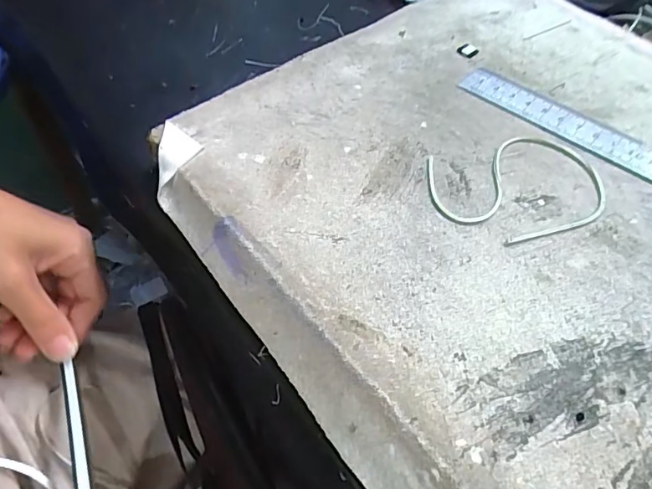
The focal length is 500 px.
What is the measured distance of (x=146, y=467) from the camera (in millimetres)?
326

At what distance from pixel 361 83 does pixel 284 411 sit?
0.182 meters

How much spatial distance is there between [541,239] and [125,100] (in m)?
0.255

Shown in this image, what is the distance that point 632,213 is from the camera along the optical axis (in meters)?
0.236

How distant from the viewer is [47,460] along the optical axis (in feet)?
0.973

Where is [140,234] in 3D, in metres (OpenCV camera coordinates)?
(-0.115, -0.006, 0.313)

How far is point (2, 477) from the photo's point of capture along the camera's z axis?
270 mm

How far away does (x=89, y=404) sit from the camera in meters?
0.308

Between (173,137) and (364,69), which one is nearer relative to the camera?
(173,137)

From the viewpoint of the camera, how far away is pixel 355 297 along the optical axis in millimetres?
205

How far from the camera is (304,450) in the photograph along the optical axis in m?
0.226

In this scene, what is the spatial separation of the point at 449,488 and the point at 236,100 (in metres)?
0.215

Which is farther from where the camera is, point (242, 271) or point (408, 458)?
point (242, 271)

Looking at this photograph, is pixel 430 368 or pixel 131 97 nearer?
pixel 430 368

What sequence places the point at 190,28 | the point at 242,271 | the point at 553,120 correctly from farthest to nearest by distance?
the point at 190,28 > the point at 553,120 > the point at 242,271

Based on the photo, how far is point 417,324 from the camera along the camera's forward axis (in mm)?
200

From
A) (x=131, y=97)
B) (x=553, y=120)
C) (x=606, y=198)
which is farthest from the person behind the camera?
(x=131, y=97)

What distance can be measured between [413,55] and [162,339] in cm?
24.1

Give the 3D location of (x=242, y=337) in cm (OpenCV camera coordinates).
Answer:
(-3.9, 4.3, 23.3)

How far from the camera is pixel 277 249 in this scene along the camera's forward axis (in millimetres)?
219

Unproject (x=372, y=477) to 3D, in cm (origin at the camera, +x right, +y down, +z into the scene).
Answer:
(1.6, 8.2, 17.8)

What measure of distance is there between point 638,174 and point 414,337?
152mm
